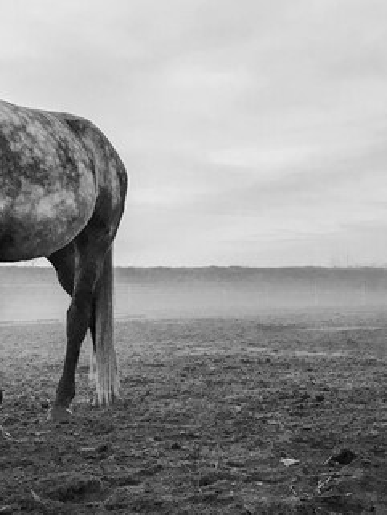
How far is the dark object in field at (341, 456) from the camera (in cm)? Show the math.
Endpoints: (327, 464), (353, 451)
Actual span ~ 17.3 cm
Span in the image = sqrt((353 - 327)**2 + (464 - 451)**2) = 29 px
Focal length ~ 680 px
Depth = focal length * actual span / span in the image = 680 * 17.3 / 29 = 405.7 cm
